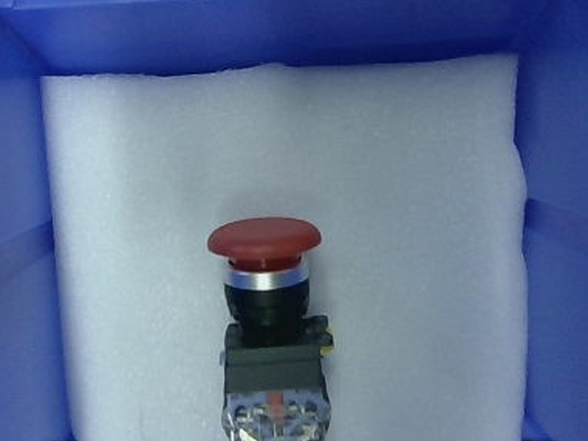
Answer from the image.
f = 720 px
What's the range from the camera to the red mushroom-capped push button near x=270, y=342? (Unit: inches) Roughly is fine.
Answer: 10in
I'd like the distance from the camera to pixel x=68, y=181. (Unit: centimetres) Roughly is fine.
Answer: 26cm
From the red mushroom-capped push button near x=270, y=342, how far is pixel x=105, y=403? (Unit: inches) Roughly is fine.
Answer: 3in
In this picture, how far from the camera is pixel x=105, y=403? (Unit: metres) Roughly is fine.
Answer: 0.27m
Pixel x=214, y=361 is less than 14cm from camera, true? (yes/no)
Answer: no
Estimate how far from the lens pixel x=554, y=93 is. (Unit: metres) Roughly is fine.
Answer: 0.23m
